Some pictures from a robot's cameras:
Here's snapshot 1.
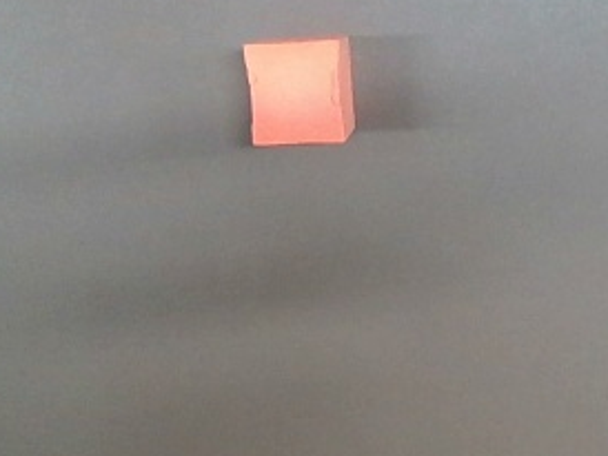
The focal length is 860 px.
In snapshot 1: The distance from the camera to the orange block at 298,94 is 0.535 m.
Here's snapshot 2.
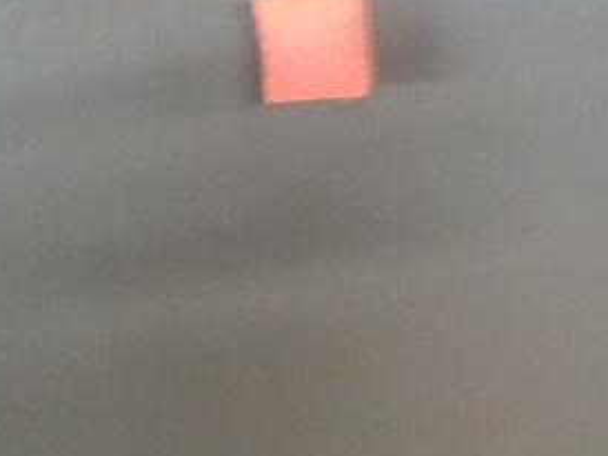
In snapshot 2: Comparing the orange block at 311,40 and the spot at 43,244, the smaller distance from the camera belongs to the orange block at 311,40.
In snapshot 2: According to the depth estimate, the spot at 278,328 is 0.617 m from the camera.
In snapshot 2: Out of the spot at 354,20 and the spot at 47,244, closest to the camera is the spot at 354,20.
